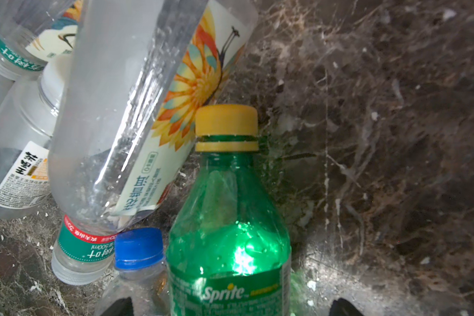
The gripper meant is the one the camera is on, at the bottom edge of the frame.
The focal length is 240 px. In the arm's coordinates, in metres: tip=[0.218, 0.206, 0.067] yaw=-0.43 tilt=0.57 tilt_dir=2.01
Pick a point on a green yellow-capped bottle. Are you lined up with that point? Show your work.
Green yellow-capped bottle: pixel (228, 251)
Spot straight below the gripper: (230, 309)
Gap right in the image ~ -0.003 m
Gap up in the image ~ 0.021 m
Image right, in the arm's axes = (cos(yaw), sin(yaw)) = (cos(-0.43), sin(-0.43)) = (0.909, -0.417)
Image up, in the arm's axes = (-sin(yaw), cos(yaw)) = (0.417, 0.909)
Move = gap right * image right + gap up * image up = -0.003 * (0.909, -0.417) + 0.021 * (0.417, 0.909) = (0.006, 0.020) m
Target = tip + move = (0.218, 0.206) + (0.006, 0.020) = (0.224, 0.226) m
Length of the move = sqrt(0.006**2 + 0.020**2) = 0.021 m
Lined up (within 0.02 m)? 0.021 >= 0.02, so no
